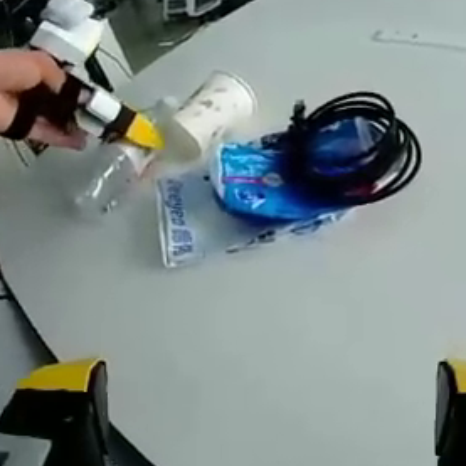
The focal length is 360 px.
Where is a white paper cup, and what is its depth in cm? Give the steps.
Location: (224, 100)
Edge pixels: (188, 98), (224, 134)
Span in pixels = √((224 - 188)² + (134 - 98)²) = 51 px
True span ≈ 5.3 cm
Distance = focal length · true span / span in pixels = 360 · 5.3 / 51 = 37.4 cm
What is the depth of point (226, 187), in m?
0.252
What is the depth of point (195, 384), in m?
0.201
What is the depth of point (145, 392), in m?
0.203
